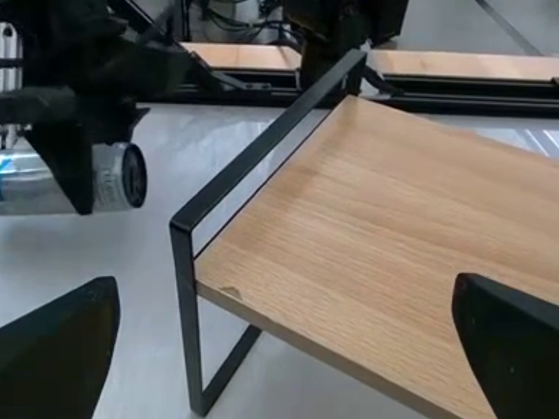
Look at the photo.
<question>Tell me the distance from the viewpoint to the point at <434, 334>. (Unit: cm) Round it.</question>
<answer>20 centimeters</answer>
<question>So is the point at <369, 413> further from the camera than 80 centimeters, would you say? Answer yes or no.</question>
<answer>no</answer>
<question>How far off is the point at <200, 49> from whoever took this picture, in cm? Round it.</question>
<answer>72 centimeters</answer>
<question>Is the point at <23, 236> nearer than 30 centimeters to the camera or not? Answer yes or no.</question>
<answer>no</answer>
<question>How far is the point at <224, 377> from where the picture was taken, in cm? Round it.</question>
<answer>33 centimeters</answer>
